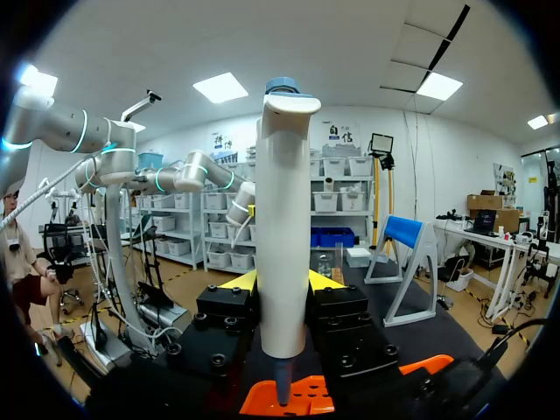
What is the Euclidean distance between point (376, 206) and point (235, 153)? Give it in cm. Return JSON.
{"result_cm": 231}
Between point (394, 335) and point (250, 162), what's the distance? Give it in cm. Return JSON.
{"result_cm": 235}
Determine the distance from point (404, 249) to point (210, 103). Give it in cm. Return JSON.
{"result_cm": 387}
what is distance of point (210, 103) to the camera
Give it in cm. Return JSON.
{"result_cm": 251}
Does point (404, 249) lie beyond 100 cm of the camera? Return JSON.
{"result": true}
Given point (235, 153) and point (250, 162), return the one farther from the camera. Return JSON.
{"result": "point (235, 153)"}
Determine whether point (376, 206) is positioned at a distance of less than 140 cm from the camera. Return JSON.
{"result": false}
